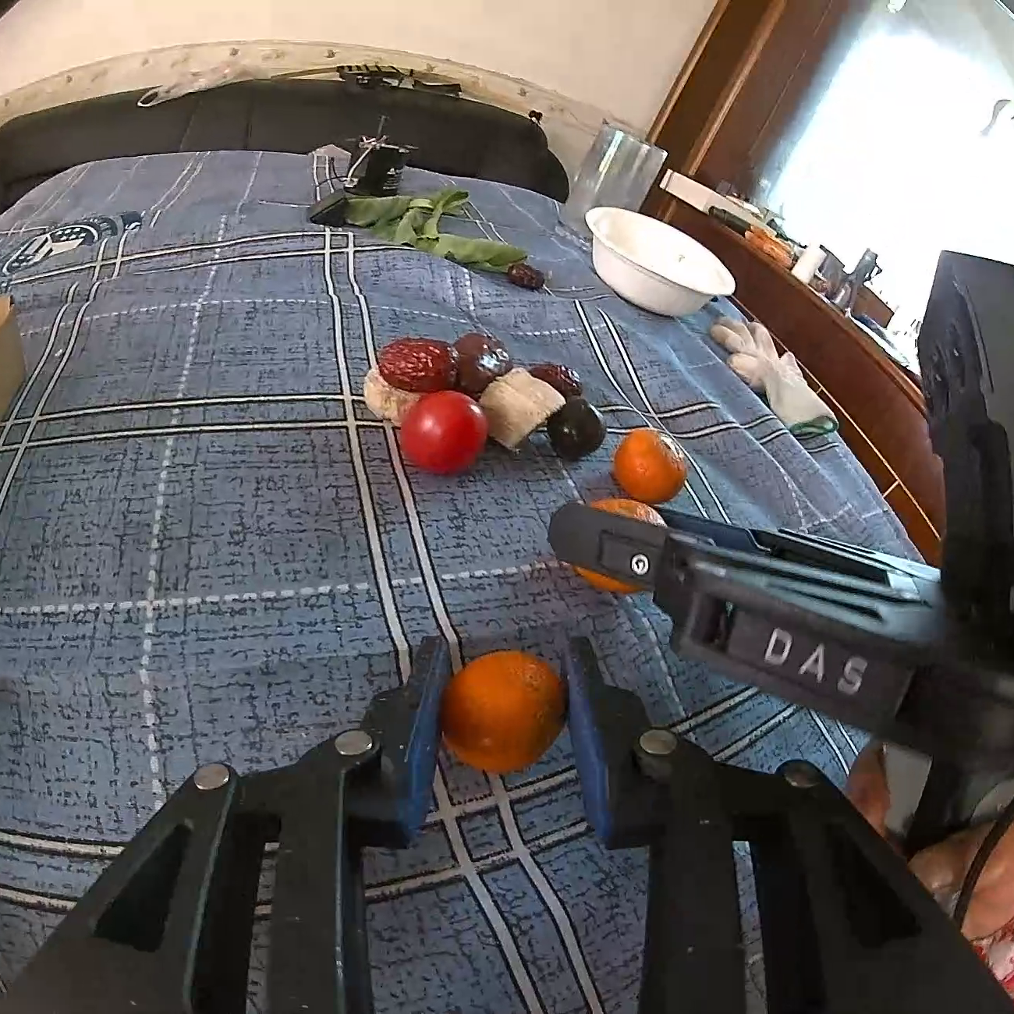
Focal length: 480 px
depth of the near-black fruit 19.5 cm
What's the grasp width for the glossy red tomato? 3.0 cm
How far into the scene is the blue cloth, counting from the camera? 12.8 cm
